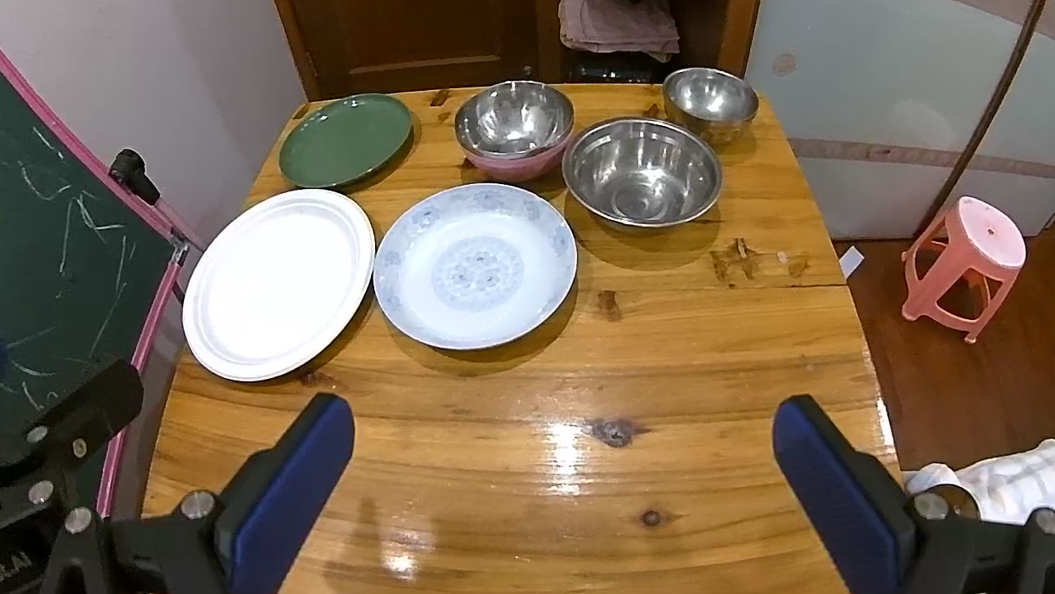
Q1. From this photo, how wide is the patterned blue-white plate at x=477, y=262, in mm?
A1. 179 millimeters.

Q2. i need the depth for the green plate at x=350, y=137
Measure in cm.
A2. 57.7 centimeters.

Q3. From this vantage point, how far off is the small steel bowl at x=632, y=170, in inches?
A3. 20.0 inches.

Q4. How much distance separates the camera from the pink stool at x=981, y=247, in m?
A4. 0.907 meters.

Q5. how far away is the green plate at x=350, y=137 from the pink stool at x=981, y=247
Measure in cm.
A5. 133.8 centimeters.

